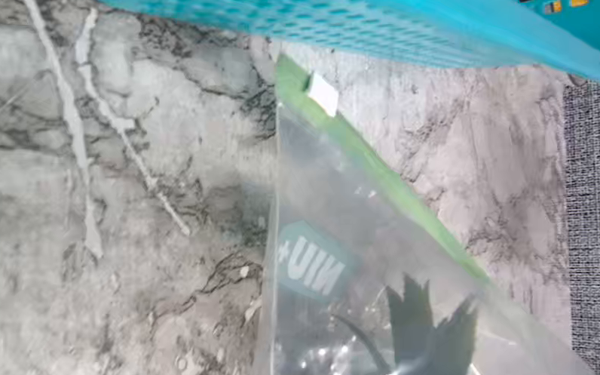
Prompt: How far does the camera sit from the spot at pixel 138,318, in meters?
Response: 0.163m

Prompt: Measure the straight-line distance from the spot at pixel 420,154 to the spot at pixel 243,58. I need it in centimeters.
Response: 17.8cm

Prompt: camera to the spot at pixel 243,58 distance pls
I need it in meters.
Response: 0.220m

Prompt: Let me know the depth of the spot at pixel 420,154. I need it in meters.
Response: 0.362m

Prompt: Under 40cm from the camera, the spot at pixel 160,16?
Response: Yes

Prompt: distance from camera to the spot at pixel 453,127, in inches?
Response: 16.2in

